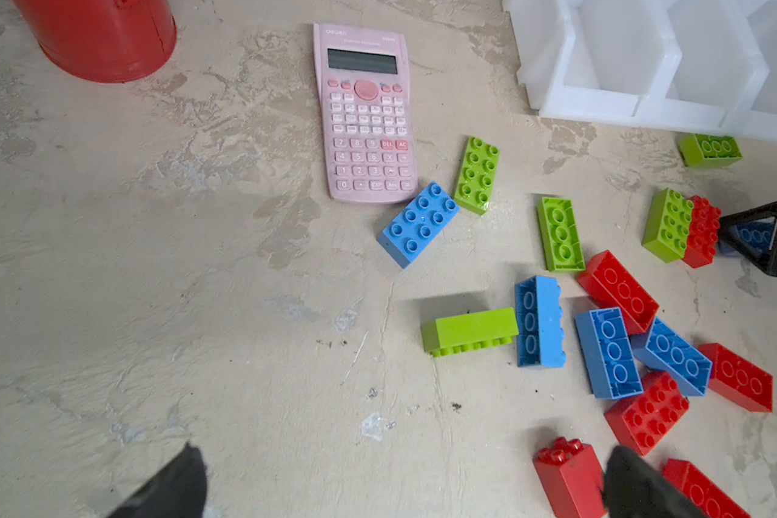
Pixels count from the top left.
Operator: Which side of the red lego near (567, 464) do I put my fingers on to slide it farther from the gripper, right or left, in the camera view?
Robot: left
Operator: Counting sideways only, which of the blue lego near (429, 211) or the blue brick near (611, 366) sits farther from the left side of the frame?
Robot: the blue brick
Operator: In the camera image, which way does the gripper travel when it goes straight from the pink calculator over to the red lego near (567, 464): right or left?
Robot: right
Operator: A vertical partition drawn in the image halfway between the pink calculator and the blue brick near (611, 366) splits the picture in two. Which part holds the blue brick near (611, 366): right or left?
Robot: right
